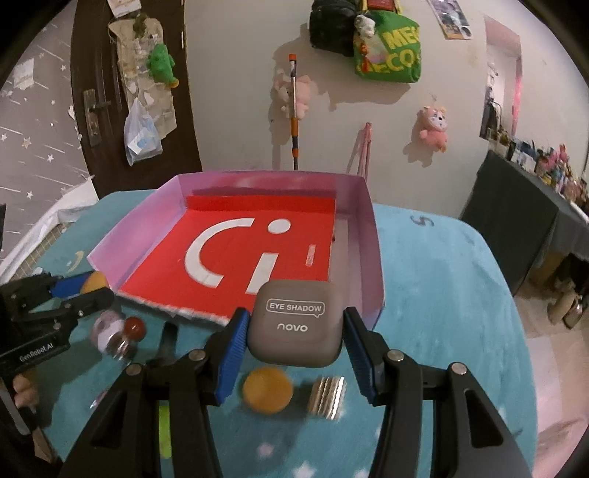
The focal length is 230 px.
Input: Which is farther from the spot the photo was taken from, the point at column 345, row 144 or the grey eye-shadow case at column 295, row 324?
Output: point at column 345, row 144
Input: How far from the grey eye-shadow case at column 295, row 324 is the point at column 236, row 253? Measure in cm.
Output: 19.1
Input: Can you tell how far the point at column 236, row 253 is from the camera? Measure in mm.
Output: 281
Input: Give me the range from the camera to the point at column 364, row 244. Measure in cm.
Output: 25.2
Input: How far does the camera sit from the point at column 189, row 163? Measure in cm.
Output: 125.0
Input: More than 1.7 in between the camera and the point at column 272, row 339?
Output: yes
